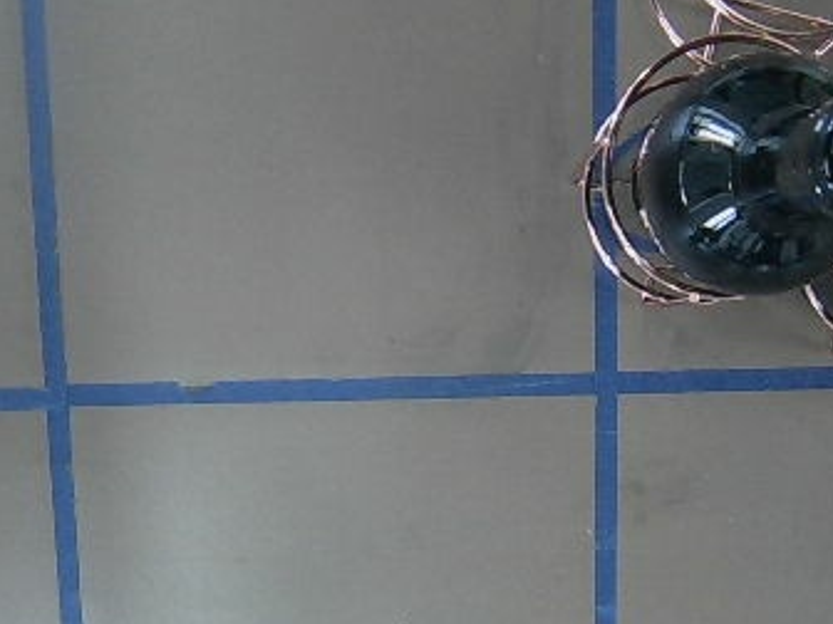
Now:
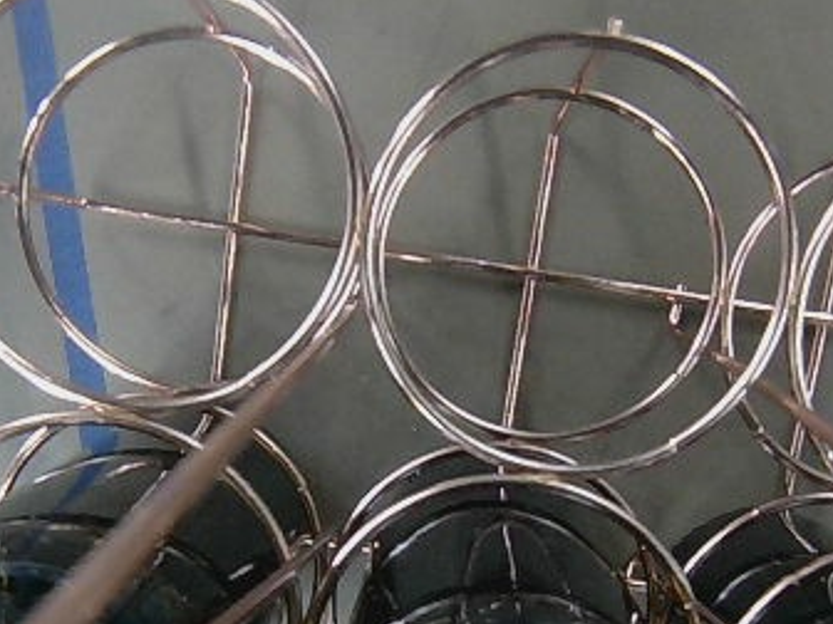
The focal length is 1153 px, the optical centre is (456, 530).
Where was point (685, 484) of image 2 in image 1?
out of view
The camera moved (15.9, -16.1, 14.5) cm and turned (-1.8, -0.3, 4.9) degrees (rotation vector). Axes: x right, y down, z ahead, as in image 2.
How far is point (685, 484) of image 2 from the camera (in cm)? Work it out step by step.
Same point in image 1: out of view, so can't triangulate
Depth ~ 35.1 cm
